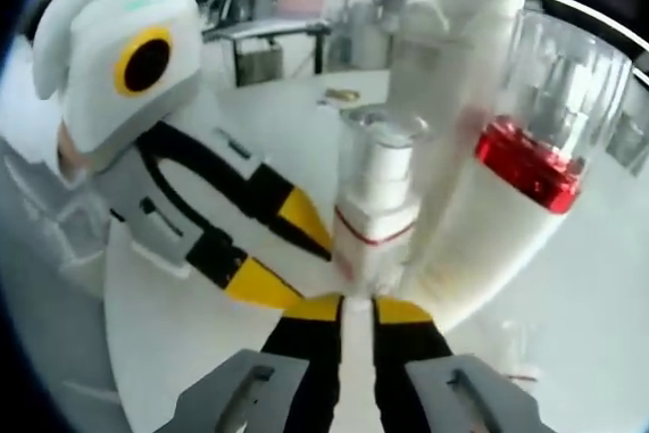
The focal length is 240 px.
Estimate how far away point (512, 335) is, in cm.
12.2
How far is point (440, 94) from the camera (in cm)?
7.9
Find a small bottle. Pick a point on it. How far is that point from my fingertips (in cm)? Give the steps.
Where the fingertips would meet: at (376, 283), depth ~ 12.8 cm
Small bottle: at (377, 201), depth ~ 8.0 cm
Forward = object depth - fingertip depth = 8.0 - 12.8 = -4.8 cm
Right of the fingertips ~ -0.4 cm
Down from the fingertips ~ -5.0 cm
Total distance = sqrt(forward**2 + right**2 + down**2) = sqrt((-4.8)**2 + (-0.4)**2 + (-5.0)**2) = 6.9 cm
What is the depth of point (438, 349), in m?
0.062
